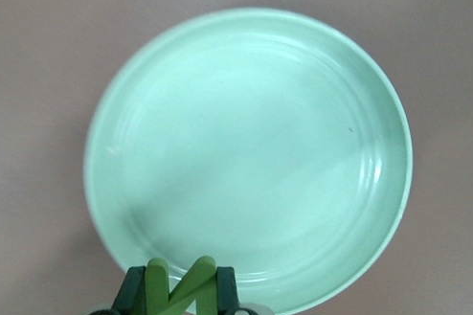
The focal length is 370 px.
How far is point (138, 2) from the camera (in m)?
0.22
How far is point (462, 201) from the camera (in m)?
0.26
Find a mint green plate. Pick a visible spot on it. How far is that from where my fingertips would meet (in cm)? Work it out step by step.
Where the fingertips would meet: pixel (180, 286), depth ≈ 16.4 cm
Mint green plate: pixel (248, 146), depth ≈ 24.5 cm
Forward = object depth − fingertip depth = 24.5 − 16.4 = 8.1 cm
Right of the fingertips ≈ 3.9 cm
Down from the fingertips ≈ -6.4 cm
Distance = √(forward² + right² + down²) = √(8.1² + 3.9² + (-6.4)²) = 11.0 cm
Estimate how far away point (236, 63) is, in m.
0.23
